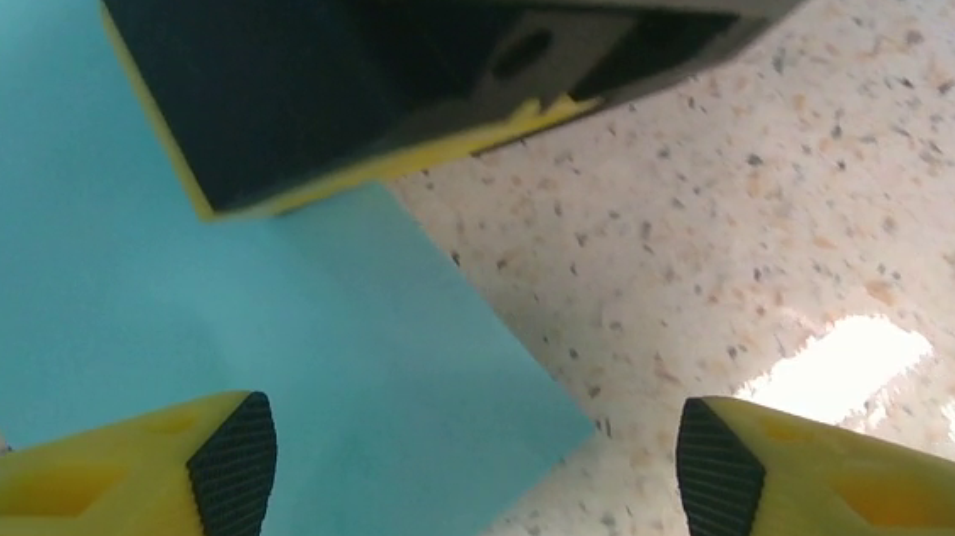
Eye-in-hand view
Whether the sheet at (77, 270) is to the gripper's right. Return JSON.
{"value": false}
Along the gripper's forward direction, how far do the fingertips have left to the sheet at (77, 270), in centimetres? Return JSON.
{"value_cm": 4.4}
